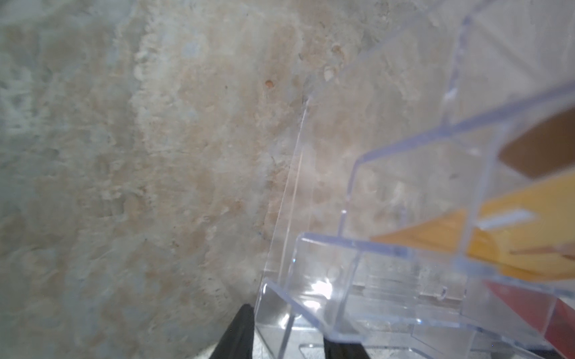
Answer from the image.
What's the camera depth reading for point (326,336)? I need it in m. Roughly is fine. Around 0.07 m
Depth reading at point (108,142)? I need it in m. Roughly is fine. Around 0.08 m
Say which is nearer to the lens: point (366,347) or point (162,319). Point (162,319)
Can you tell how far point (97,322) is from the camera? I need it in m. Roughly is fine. Around 0.08 m
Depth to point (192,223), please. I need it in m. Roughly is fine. Around 0.09 m
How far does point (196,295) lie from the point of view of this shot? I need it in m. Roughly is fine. Around 0.09 m
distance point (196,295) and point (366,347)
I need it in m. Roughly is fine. Around 0.10 m
